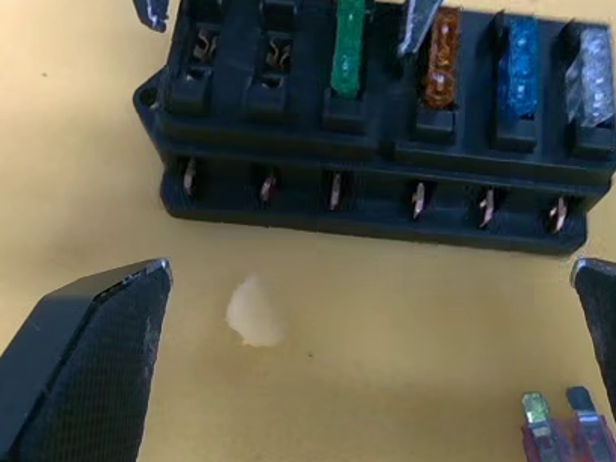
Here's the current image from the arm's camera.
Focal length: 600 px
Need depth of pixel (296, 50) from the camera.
~4.9in
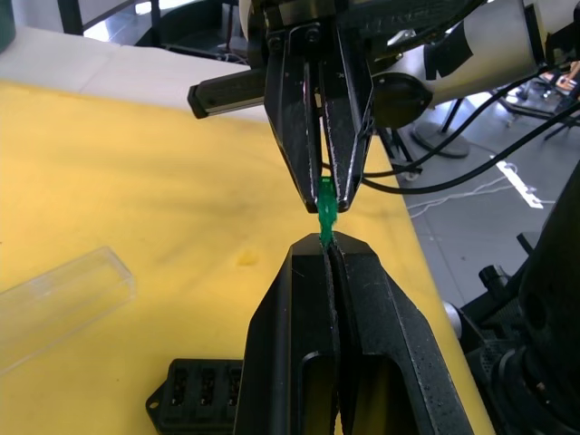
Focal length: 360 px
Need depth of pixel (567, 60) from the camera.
~9.4in
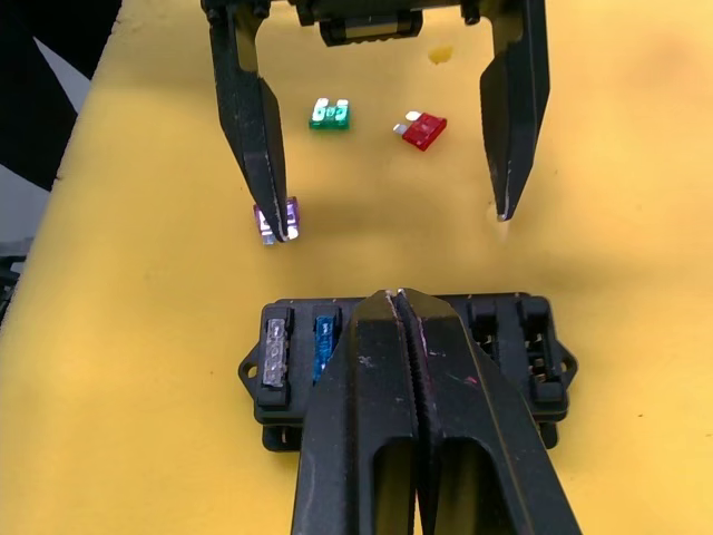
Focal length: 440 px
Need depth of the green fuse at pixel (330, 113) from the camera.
~8.0in
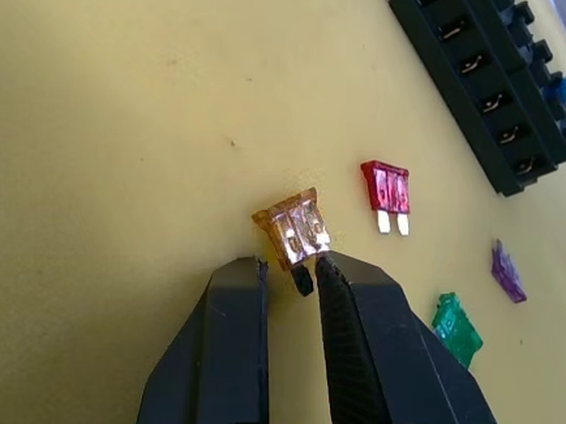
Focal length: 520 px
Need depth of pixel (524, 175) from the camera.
~8.7in
